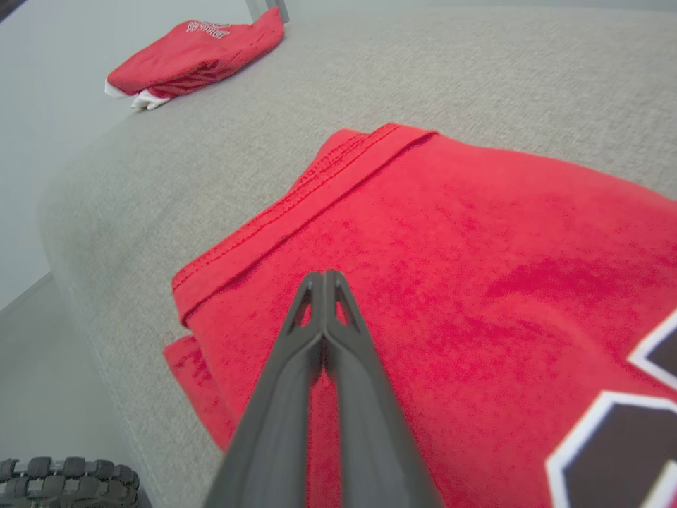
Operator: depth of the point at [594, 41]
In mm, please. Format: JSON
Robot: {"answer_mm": 241}
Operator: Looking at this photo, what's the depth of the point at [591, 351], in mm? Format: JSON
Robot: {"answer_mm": 98}
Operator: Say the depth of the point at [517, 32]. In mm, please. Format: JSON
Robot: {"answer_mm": 277}
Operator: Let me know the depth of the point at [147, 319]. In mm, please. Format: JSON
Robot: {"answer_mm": 207}
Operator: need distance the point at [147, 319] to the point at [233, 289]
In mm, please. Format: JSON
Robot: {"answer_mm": 111}
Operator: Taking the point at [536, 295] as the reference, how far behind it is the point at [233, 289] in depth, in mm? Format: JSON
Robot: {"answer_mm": 25}
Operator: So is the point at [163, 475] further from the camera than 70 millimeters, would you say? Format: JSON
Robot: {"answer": true}
